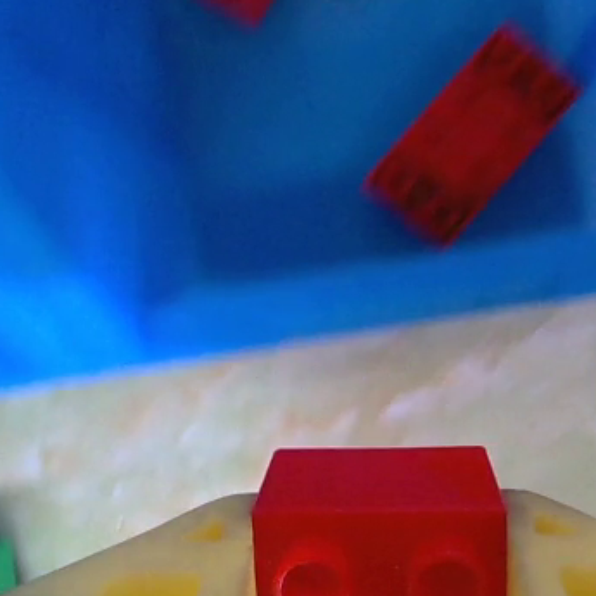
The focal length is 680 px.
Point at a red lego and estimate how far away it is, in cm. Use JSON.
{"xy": [380, 543], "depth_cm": 7.6}
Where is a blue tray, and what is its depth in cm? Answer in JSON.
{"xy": [123, 170], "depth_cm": 16.7}
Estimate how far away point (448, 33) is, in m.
0.220
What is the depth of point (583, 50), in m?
0.199
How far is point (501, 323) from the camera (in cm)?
21.6
